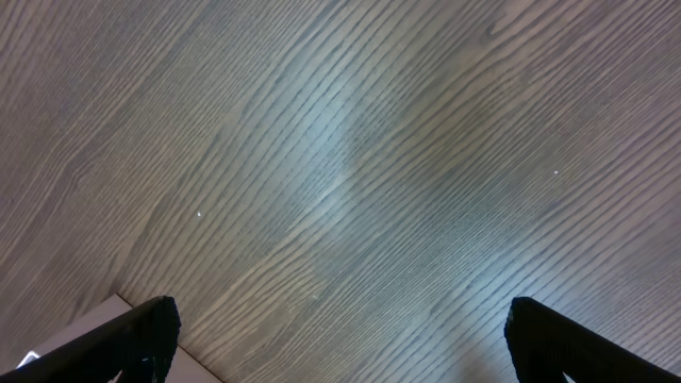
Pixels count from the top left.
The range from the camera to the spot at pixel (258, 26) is 32.5 cm.
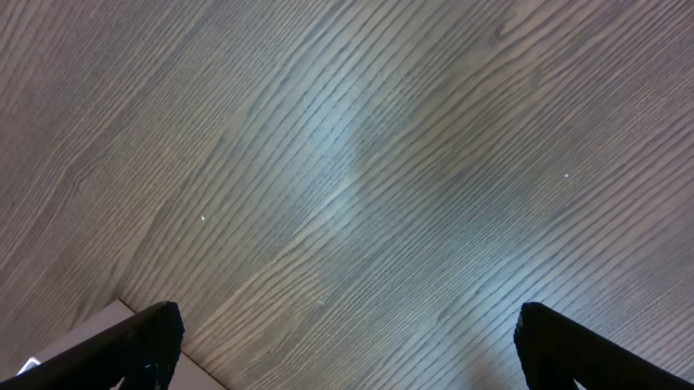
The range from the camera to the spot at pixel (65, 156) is 37.3 cm.
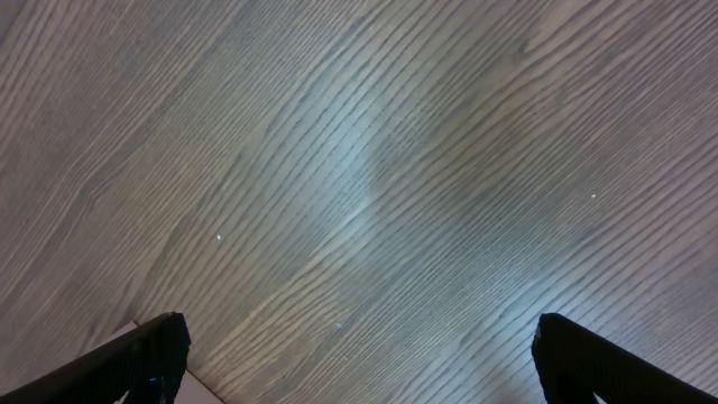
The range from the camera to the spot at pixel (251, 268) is 37.7 cm.
